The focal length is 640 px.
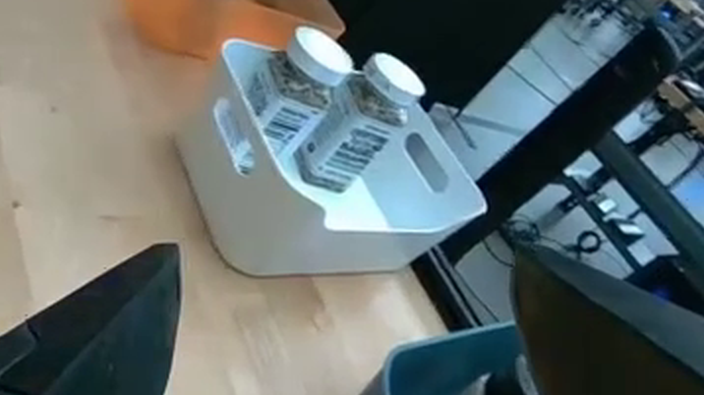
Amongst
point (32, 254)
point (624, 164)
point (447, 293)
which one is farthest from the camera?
point (624, 164)

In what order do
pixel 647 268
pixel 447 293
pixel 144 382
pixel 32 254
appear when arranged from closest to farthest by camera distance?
pixel 144 382 < pixel 32 254 < pixel 447 293 < pixel 647 268

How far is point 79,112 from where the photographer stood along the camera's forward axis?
391 mm

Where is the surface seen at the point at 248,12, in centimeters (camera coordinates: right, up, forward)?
(-8.6, 15.4, 51.8)

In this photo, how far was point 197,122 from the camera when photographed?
40.5 cm

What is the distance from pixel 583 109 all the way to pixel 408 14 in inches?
19.72

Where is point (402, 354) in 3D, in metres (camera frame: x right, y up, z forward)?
(0.023, -0.075, 0.314)

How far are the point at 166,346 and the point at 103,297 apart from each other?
0.02 metres

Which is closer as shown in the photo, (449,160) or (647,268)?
(449,160)

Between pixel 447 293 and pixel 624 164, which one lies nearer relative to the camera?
pixel 447 293

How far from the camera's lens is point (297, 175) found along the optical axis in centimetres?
49.3

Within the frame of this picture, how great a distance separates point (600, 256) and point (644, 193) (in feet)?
2.57

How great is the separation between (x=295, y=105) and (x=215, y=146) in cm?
6.1

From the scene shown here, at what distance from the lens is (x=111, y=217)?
1.163ft

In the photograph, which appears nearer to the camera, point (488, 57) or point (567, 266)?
point (567, 266)

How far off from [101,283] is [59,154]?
0.31 m

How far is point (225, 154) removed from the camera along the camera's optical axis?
0.38 meters

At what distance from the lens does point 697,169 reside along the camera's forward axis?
269.7 cm

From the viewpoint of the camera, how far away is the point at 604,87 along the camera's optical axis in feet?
5.21

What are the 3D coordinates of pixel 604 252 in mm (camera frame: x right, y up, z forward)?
(1131, -243, 3034)

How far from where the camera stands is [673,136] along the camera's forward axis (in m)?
2.82

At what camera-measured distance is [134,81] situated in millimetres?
448

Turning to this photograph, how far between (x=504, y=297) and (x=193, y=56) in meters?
1.99
